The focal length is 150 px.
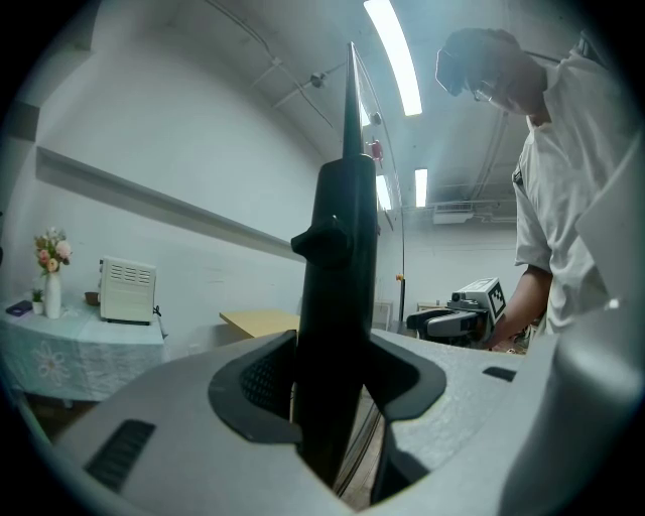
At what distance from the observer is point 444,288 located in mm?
3206

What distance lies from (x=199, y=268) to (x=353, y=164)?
4.169ft

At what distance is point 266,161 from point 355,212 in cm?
175.1

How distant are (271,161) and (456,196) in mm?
3930

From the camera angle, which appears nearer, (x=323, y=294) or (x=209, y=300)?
(x=323, y=294)

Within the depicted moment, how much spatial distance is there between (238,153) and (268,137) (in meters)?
0.503

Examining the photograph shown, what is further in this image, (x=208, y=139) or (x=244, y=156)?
(x=244, y=156)

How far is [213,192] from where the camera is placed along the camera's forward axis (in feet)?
3.232

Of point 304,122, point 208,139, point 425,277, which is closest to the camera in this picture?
point 208,139

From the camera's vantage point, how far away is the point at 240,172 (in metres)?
1.163

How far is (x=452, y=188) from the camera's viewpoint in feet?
9.228

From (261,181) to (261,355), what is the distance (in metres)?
1.644

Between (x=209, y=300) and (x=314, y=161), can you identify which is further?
(x=314, y=161)

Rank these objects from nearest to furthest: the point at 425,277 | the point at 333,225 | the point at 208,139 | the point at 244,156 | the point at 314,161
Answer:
the point at 333,225, the point at 208,139, the point at 244,156, the point at 314,161, the point at 425,277

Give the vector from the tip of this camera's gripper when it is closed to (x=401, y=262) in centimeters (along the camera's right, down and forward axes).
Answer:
(202.5, 9.2, 365.3)

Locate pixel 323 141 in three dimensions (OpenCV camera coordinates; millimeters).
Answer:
(-23, -1818, 2058)

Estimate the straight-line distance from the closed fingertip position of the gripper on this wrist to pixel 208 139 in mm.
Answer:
1580

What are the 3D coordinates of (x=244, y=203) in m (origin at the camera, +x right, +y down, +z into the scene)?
(-0.717, -0.485, 1.232)

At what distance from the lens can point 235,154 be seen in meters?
1.100

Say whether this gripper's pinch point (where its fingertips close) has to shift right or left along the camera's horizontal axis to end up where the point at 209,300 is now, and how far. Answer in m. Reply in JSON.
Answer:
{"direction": "left", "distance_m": 0.897}

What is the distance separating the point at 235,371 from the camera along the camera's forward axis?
54mm

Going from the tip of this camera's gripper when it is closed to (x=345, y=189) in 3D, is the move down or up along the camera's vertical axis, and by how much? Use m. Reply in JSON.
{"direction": "up", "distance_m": 0.099}

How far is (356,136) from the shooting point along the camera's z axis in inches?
4.26

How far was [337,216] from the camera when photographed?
9.5 cm

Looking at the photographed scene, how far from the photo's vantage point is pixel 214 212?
3.320 feet

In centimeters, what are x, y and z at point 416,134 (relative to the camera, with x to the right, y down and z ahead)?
(152.8, -203.5, 188.7)

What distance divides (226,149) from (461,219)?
4767mm
